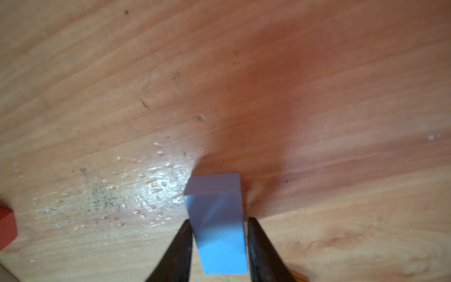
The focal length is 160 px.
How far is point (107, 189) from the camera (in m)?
0.102
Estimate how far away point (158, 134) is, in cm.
8.5
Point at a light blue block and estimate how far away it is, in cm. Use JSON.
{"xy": [213, 202], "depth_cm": 7.9}
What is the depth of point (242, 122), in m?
0.079
